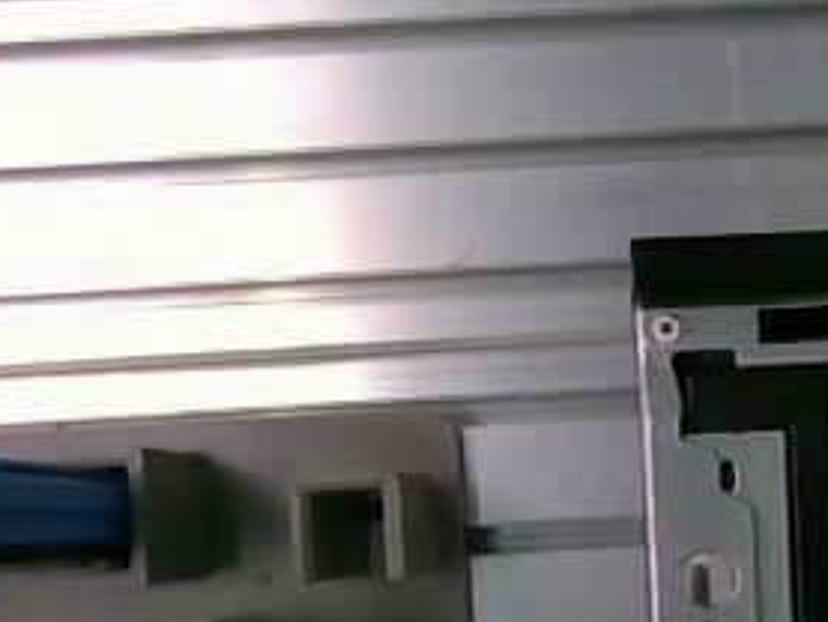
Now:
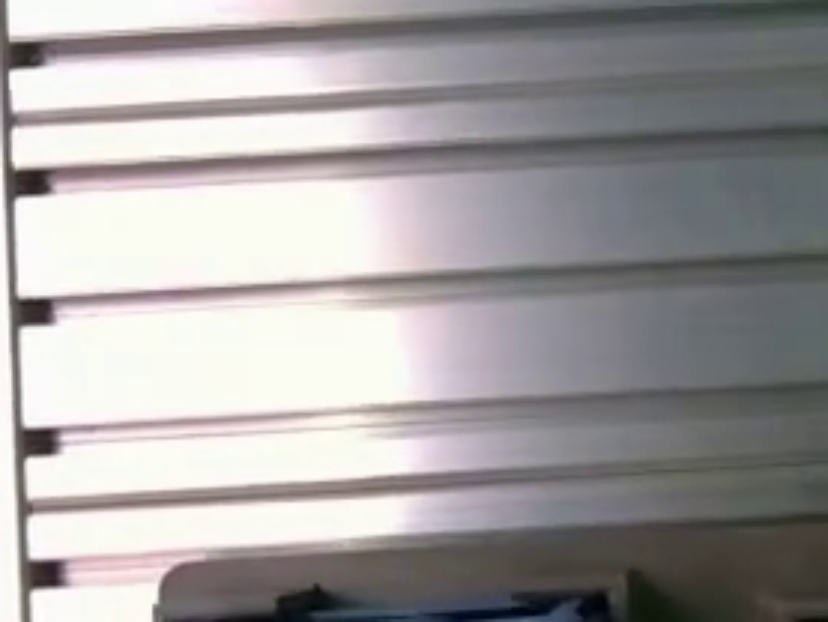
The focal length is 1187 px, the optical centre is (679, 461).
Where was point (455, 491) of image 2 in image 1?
[37, 380]
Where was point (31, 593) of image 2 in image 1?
out of view
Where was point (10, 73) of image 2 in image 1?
out of view
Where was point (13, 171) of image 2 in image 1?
out of view
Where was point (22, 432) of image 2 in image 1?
out of view
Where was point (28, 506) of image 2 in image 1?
out of view
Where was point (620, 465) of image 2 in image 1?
[197, 354]
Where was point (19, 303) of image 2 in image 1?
out of view
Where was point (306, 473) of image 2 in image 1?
out of view
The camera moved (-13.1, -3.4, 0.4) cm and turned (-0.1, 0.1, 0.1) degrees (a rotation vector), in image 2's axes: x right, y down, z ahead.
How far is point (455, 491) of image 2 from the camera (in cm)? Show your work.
Match in image 1: (37, 380)
Lens distortion: small
With the camera's turn undone = (37, 380) rotated by (0.1, -0.1, -0.1) degrees = (34, 379)
Disparity in x = 34 - 455 = -421 px
Pixels from centre = 34 - 679 = -645 px
Depth = (focal length * move right - pixels from centre * move ahead) / disparity = (1187 * (-13.1) - (-645) * 0.4) / (-421) = (-15549.7 - (-258)) / (-421) = -15291.7 / (-421) = 36.3 cm
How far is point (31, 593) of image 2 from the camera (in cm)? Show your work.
Match in image 1: out of view, so can't triangulate
Estimated depth ≈ 35.5 cm
